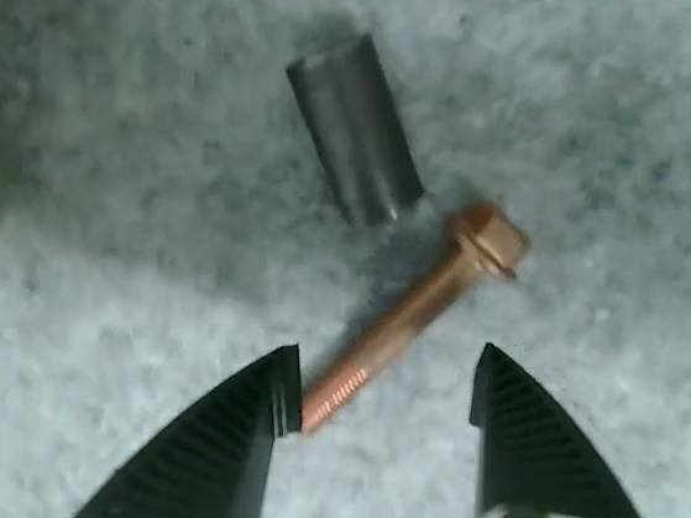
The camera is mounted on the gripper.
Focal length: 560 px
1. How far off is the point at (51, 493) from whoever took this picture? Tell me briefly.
Roughly 160mm.
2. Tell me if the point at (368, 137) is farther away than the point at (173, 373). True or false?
False.
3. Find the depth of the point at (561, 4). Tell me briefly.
Depth: 115mm.
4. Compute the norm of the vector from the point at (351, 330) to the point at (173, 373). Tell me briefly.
Roughly 48mm.
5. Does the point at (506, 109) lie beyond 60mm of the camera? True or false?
True.
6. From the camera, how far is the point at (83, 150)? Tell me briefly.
About 123mm.
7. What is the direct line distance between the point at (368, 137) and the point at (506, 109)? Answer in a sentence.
I'd say 35mm.
